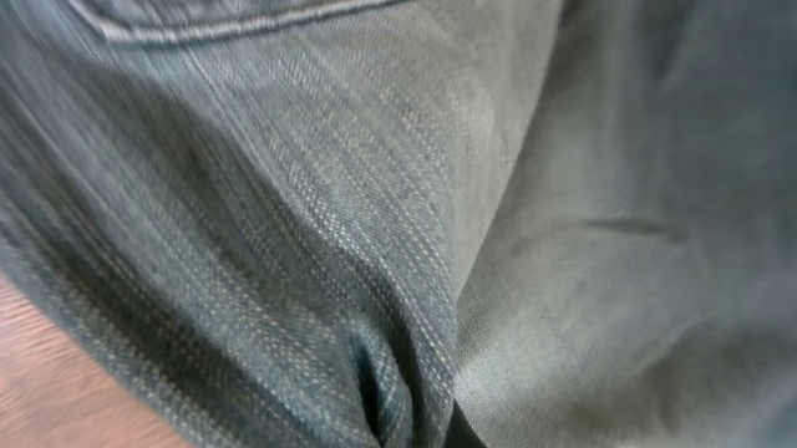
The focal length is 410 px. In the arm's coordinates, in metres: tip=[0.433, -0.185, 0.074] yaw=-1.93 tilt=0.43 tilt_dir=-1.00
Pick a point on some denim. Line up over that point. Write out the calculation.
Denim: pixel (325, 261)
Going straight down, the gripper lands at: (348, 295)
Offset right in the picture ≈ -0.008 m
Offset up in the picture ≈ 0.013 m
Picture right, in the arm's axes = (cos(yaw), sin(yaw)) = (cos(-1.93), sin(-1.93)) = (-0.352, -0.936)
Picture up, in the arm's axes = (-sin(yaw), cos(yaw)) = (0.936, -0.352)
Move = offset right × picture right + offset up × picture up = -0.008 × (-0.352, -0.936) + 0.013 × (0.936, -0.352) = (0.015, 0.003) m
New position = tip + move = (0.433, -0.185) + (0.015, 0.003) = (0.448, -0.182) m
Length of the move = √(0.015² + 0.003²) = 0.015 m
Already lined up (within 0.02 m)? 0.015 < 0.02, so yes
